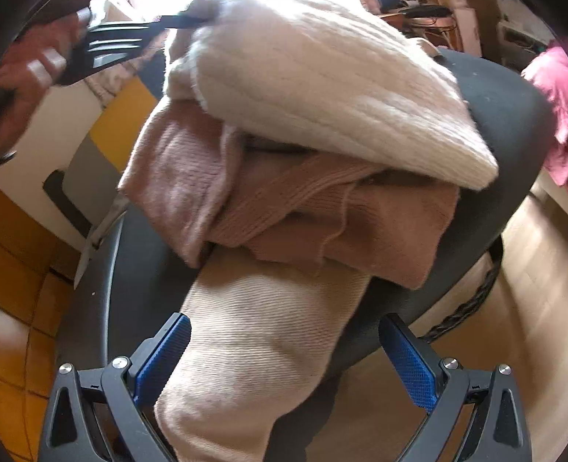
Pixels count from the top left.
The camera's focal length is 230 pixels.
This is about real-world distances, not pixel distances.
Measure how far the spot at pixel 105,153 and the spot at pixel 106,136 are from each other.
Best guess: 0.092 metres.

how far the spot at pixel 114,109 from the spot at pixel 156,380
1.300 metres or so.

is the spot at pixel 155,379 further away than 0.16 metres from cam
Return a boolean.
False

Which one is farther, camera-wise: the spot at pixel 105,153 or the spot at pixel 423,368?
The spot at pixel 105,153 is the more distant one.

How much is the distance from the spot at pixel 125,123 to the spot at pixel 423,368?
1.294 metres or so.

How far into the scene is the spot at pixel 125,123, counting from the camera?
0.841 metres, roughly.

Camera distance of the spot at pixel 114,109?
Estimated at 0.798 metres.

